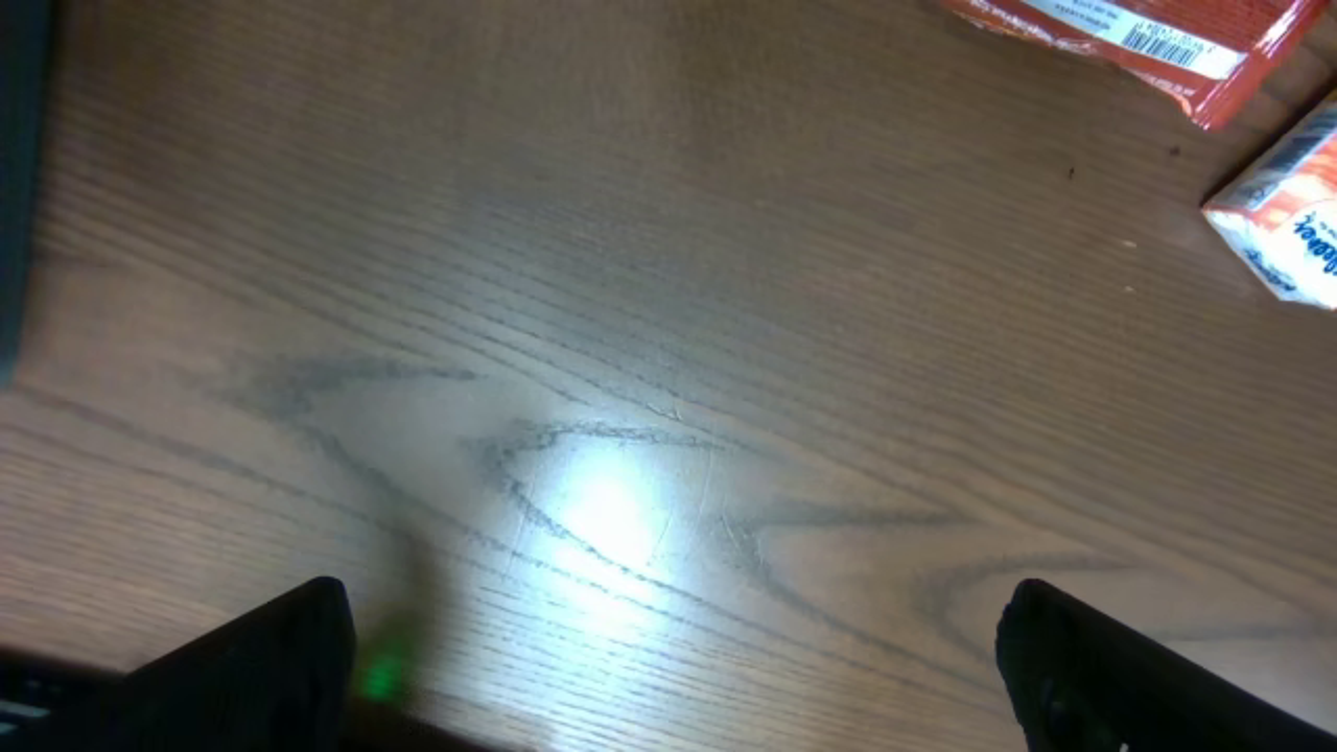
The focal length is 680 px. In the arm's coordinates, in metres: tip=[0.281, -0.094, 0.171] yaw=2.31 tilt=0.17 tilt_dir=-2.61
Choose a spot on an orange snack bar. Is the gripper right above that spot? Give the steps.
Orange snack bar: pixel (1200, 49)
Spot straight below the gripper: (654, 331)
Error right in the picture ≈ 0.181 m
Error up in the picture ≈ 0.102 m
Picture right, in the arm's axes = (cos(yaw), sin(yaw)) = (cos(2.31), sin(2.31)) = (-0.674, 0.739)
Picture up, in the arm's axes = (-sin(yaw), cos(yaw)) = (-0.739, -0.674)
Move = error right × picture right + error up × picture up = 0.181 × (-0.674, 0.739) + 0.102 × (-0.739, -0.674) = (-0.197, 0.065) m
Target = tip + move = (0.281, -0.094) + (-0.197, 0.065) = (0.084, -0.029) m
Length of the move = √((-0.197)² + 0.065²) = 0.207 m
Lined up (within 0.02 m)? 0.207 ≥ 0.02, so no
